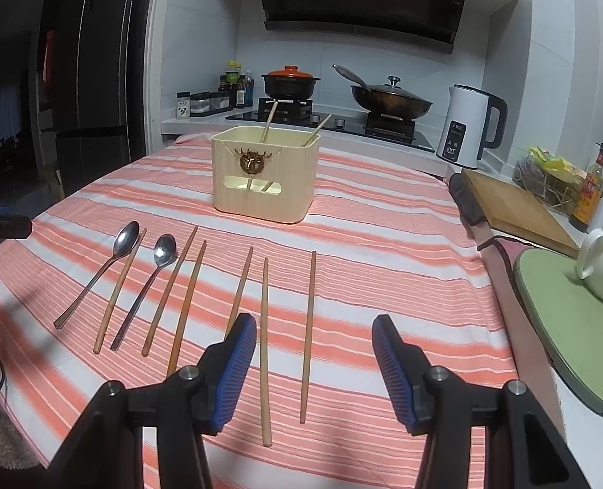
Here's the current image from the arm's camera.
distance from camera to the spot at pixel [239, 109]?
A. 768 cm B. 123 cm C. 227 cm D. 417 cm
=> B. 123 cm
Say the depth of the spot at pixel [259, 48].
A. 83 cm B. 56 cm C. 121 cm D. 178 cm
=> C. 121 cm
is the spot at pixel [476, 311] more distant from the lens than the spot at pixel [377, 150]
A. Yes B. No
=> B. No
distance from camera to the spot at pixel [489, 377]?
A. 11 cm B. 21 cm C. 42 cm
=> B. 21 cm
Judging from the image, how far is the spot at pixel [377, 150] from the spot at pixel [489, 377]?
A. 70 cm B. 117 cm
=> A. 70 cm
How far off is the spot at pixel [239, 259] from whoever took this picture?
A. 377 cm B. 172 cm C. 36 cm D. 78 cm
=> C. 36 cm
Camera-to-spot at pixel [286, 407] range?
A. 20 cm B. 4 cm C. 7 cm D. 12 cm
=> A. 20 cm
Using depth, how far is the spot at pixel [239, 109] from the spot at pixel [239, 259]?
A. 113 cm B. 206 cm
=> A. 113 cm
